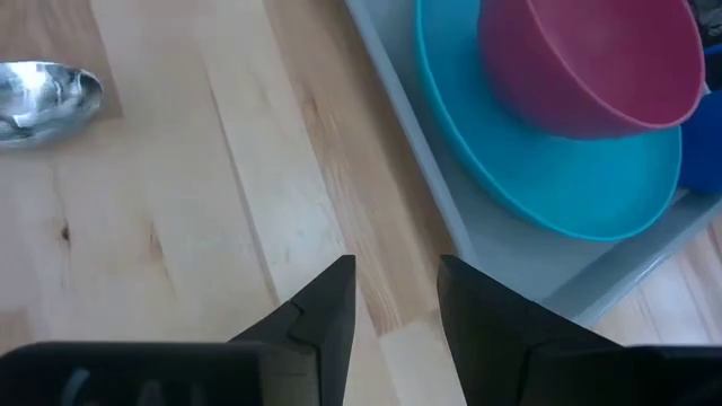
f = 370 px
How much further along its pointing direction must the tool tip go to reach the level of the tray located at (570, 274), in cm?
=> 13.8 cm.
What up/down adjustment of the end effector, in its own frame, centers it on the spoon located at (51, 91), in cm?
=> Up 4.7 cm.
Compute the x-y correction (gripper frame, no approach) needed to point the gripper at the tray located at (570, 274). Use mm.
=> Right 142 mm, down 86 mm.
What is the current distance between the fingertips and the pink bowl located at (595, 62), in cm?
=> 26.3 cm.
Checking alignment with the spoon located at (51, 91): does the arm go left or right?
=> Left.
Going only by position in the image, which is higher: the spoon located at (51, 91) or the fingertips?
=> The spoon located at (51, 91).
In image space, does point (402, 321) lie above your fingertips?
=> No.
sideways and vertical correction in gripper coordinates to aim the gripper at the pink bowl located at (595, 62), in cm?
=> Right 16.3 cm, up 6.1 cm.
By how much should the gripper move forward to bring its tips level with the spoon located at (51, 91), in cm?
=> 6.4 cm.
